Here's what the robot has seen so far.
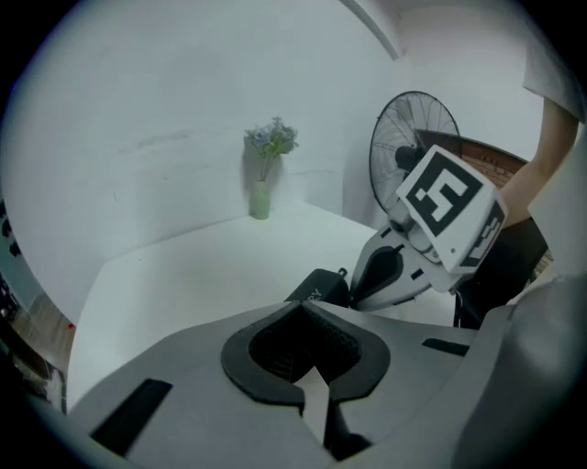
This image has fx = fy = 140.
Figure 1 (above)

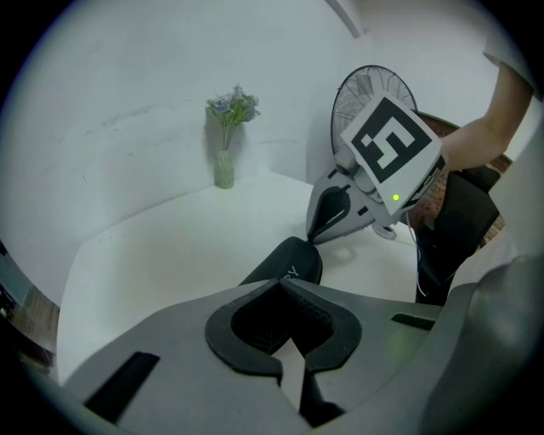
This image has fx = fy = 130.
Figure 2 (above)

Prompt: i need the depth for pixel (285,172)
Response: 67.1 cm

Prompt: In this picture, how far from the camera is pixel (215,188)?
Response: 41.8 cm

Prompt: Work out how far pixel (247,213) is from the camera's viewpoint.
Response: 30.4 cm

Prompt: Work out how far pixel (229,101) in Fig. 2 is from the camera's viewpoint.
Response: 23.8 cm

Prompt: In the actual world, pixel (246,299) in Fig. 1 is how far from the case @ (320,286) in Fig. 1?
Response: 12.4 cm

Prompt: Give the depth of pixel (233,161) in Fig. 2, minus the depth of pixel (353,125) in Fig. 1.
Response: -17.9 cm

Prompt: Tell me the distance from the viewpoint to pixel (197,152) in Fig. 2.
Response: 35.0 cm

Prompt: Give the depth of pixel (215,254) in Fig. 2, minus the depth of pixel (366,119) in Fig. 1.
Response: -47.3 cm

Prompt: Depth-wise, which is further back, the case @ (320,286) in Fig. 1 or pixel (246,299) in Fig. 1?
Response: pixel (246,299) in Fig. 1

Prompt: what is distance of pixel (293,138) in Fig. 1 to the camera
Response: 35.6 cm

